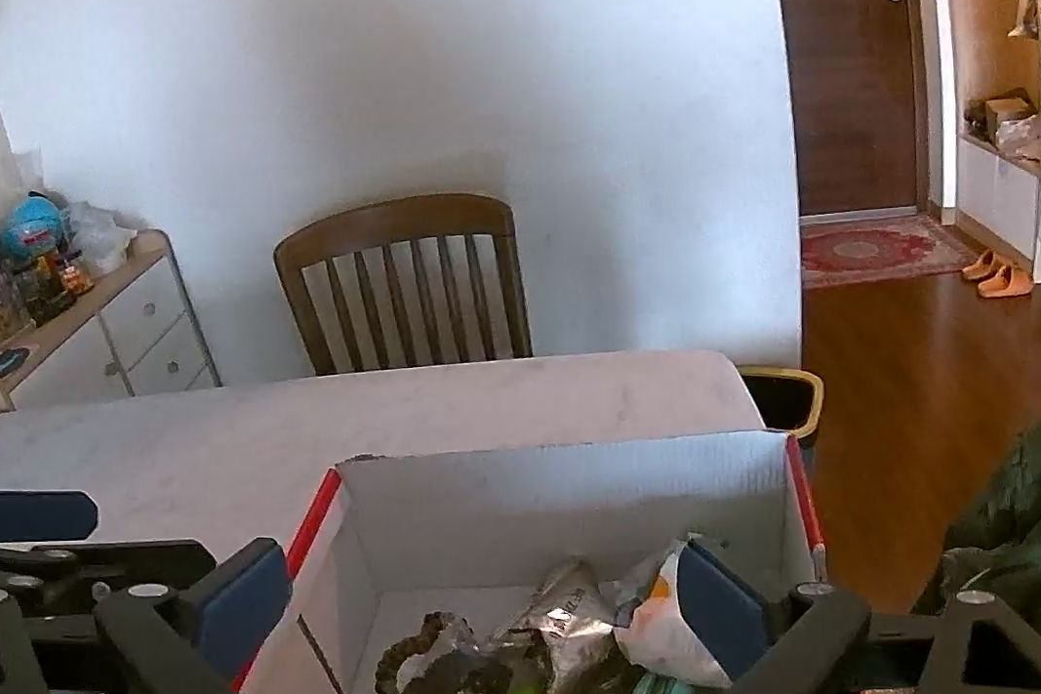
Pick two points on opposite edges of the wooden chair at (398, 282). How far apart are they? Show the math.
Real span ~ 44.4 cm
Opposite edges: (284, 293), (520, 272)
Span in pixels = sqrt((520 - 284)**2 + (293 - 272)**2) = 237 px
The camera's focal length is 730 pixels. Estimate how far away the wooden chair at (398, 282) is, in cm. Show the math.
Depth = focal length * real span / span in pixels = 730 * 44.4 / 237 = 136.8 cm
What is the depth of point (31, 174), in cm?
139.3
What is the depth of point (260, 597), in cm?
11.3
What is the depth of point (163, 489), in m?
0.669
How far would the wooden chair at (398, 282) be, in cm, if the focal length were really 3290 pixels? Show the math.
Depth = focal length * real span / span in pixels = 3290 * 44.4 / 237 = 616.4 cm
